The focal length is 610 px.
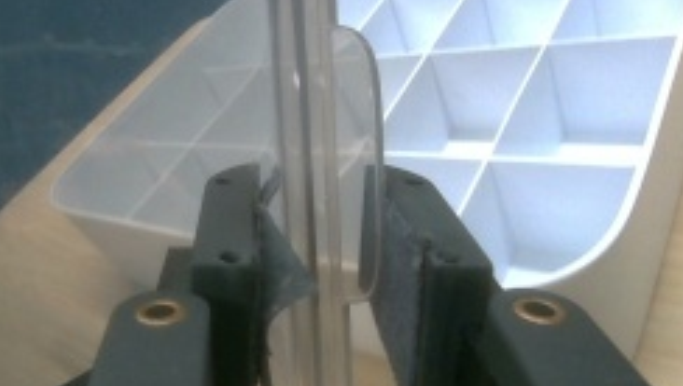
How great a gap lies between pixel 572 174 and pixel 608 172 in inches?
0.50

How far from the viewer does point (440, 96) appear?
1.148 feet

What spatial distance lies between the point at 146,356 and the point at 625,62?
285mm

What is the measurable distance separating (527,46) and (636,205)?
0.144m

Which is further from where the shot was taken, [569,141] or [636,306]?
[569,141]

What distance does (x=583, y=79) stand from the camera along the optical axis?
305 millimetres

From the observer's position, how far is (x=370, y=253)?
0.091m

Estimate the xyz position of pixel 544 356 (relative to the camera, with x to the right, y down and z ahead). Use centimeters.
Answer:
(2.1, 1.7, 6.7)

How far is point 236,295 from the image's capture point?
2.94 inches

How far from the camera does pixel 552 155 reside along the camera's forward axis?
319mm

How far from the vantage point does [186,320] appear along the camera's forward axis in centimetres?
6.7

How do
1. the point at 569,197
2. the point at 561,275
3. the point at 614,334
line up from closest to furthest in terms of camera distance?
the point at 561,275 < the point at 614,334 < the point at 569,197

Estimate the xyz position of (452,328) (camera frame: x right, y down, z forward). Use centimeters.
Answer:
(1.3, 1.7, 7.9)

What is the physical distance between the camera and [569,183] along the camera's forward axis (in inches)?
9.76

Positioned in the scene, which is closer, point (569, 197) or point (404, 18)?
point (569, 197)

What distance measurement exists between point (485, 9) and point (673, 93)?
17.6 cm

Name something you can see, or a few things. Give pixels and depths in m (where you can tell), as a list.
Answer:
- lid (54, 18)
- box (530, 76): 0.294 m

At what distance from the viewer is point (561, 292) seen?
183 millimetres
